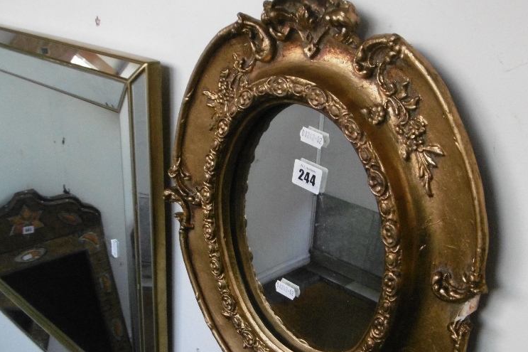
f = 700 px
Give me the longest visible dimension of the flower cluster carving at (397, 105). 16.6 centimeters
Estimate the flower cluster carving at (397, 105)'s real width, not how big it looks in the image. 5.5 centimeters
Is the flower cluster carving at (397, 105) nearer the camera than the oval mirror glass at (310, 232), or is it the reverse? the flower cluster carving
